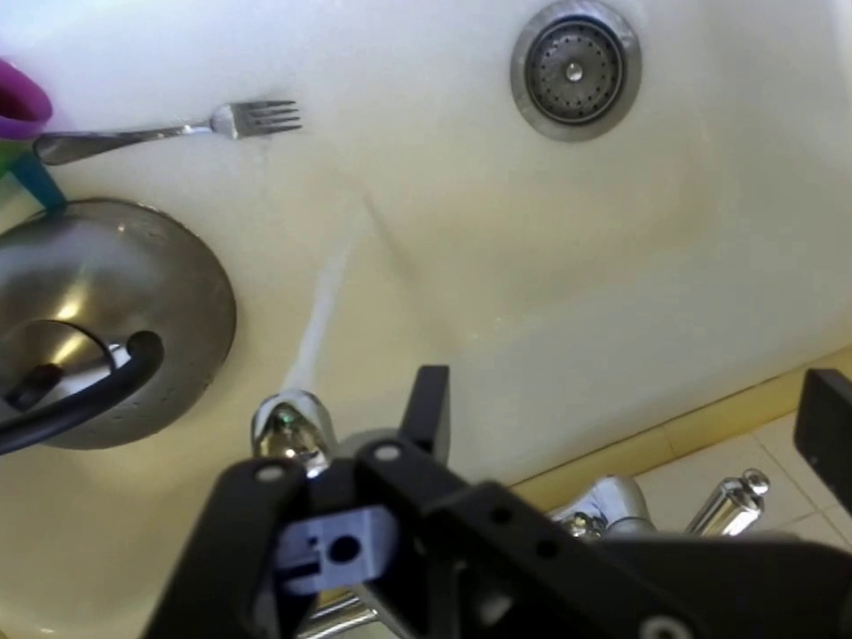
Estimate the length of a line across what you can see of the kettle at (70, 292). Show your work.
Real size ≈ 18.5 cm
Endpoints: (61, 208), (88, 448)
Size in pixels = √((88 − 61)² + (448 − 208)²) = 242 px
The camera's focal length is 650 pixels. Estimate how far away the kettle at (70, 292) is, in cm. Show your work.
Depth = focal length × real size / size in pixels = 650 × 18.5 / 242 = 49.7 cm
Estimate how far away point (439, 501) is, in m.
0.10
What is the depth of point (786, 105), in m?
0.49
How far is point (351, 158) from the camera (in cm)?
54.8
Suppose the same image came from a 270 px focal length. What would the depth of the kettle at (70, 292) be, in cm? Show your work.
Depth = focal length × real size / size in pixels = 270 × 18.5 / 242 = 20.6 cm
